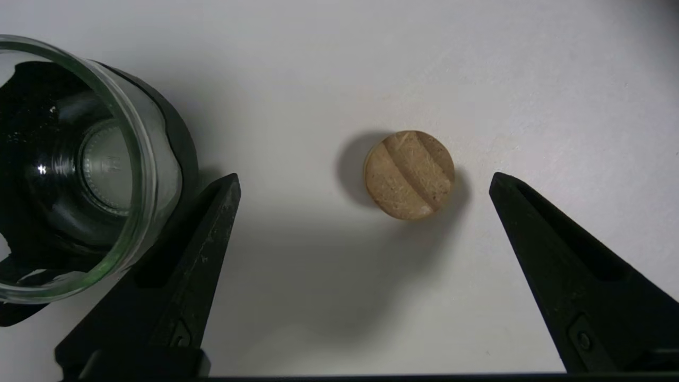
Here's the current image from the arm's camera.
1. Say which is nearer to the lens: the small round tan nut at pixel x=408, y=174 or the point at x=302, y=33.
small round tan nut at pixel x=408, y=174
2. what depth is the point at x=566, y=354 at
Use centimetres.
8.3
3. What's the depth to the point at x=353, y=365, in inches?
6.4
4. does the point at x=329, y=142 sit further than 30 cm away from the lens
No.
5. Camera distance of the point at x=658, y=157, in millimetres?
146
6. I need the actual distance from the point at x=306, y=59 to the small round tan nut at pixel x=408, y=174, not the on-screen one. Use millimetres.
68
